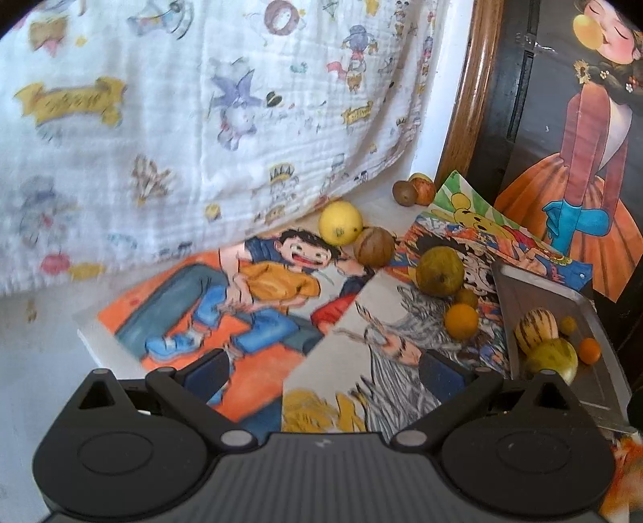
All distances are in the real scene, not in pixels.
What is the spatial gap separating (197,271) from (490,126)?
88.8 cm

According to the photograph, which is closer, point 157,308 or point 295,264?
point 157,308

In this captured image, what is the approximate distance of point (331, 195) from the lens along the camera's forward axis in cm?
38.3

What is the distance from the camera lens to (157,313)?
0.652 feet

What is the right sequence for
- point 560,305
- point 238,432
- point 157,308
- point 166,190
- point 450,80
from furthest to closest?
point 450,80
point 560,305
point 157,308
point 166,190
point 238,432

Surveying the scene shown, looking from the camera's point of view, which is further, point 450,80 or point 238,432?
point 450,80

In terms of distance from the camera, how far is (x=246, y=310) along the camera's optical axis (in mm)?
230

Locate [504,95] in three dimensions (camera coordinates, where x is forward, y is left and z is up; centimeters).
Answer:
(63.6, -53.8, 54.8)

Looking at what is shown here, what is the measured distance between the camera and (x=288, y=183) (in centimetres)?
27.9

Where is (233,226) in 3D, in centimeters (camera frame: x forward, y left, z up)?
(24.9, 7.9, 4.6)

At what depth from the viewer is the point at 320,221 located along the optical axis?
34.3 cm

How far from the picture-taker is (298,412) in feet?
0.520

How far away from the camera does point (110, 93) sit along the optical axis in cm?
11.1

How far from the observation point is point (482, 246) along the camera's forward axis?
46.0 cm

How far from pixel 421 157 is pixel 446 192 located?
11.8cm

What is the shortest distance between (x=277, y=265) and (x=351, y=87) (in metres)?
0.213

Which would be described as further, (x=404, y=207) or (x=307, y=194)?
(x=404, y=207)

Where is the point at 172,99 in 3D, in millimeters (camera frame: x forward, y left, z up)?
(147, 97, 115)

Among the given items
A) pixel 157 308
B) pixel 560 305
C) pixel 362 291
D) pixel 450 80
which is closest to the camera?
pixel 157 308

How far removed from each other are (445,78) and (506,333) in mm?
623

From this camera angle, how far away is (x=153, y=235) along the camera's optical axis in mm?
186

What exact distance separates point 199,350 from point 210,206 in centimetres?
10.9

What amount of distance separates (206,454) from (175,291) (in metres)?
0.201
